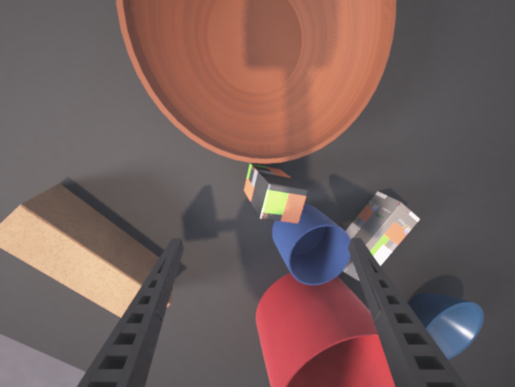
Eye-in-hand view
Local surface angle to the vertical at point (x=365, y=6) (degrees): 38
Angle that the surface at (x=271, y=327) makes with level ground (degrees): 88
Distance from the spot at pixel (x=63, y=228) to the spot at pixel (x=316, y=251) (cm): 19.7
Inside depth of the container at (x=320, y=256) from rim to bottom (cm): 4.1
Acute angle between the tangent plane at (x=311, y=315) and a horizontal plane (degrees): 89
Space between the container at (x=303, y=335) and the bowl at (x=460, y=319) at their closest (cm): 6.2
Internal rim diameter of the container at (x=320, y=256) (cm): 5.1
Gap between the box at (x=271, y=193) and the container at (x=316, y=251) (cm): 1.8
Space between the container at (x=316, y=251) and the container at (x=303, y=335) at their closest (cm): 1.7
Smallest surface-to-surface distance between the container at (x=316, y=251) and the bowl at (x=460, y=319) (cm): 13.8
